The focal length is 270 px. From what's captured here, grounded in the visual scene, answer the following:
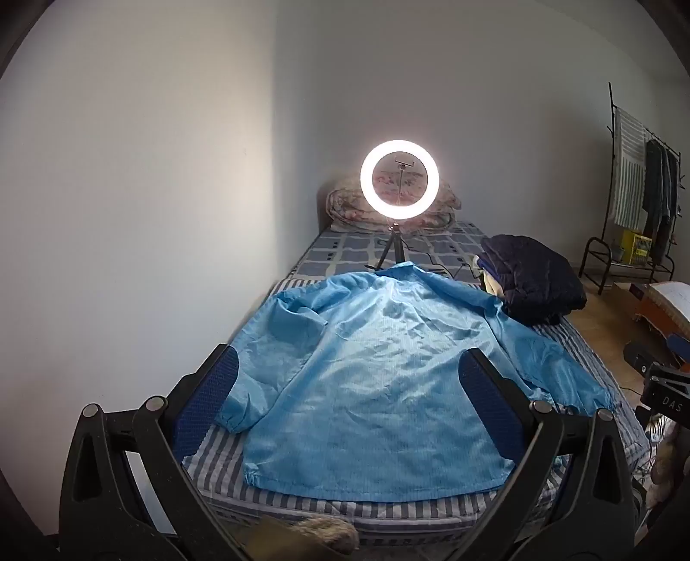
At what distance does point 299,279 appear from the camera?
0.907 m

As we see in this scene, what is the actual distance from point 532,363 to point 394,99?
5.208 ft

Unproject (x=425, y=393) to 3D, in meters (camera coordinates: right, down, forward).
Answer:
(0.153, 0.229, 0.463)

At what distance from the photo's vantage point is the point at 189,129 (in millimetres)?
369

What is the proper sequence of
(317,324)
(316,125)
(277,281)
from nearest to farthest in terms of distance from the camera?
(317,324), (277,281), (316,125)

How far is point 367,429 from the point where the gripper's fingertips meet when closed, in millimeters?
348

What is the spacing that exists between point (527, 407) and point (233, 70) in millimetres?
712

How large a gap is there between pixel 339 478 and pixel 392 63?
6.276 ft

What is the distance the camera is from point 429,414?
42.0cm

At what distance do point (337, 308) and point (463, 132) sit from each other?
1.479 m

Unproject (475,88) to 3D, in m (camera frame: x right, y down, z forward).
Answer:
(0.860, -1.236, 1.298)

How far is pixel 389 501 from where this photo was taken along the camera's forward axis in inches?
10.60

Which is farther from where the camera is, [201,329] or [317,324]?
[317,324]

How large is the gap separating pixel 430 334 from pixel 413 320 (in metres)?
0.064

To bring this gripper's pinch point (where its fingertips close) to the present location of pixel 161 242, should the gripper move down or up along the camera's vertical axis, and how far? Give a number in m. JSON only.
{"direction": "up", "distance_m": 0.087}

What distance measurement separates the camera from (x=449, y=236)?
1.554 m

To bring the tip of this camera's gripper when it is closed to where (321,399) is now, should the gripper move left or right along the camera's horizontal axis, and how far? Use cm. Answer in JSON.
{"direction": "left", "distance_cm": 4.4}

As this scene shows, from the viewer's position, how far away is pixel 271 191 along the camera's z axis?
810 mm

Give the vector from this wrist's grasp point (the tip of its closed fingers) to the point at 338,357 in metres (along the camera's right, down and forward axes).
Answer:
(-0.016, 0.143, 0.431)

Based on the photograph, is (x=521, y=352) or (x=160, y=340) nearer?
(x=160, y=340)

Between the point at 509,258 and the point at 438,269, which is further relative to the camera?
the point at 438,269

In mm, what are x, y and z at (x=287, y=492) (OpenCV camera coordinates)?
(-83, 308, 278)

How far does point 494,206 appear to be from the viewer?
65.29 inches

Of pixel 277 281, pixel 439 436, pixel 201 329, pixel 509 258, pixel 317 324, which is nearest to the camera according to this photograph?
pixel 439 436

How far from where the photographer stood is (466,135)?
57.41 inches

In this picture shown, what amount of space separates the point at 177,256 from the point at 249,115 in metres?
0.431

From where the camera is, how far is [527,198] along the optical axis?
159.7 centimetres
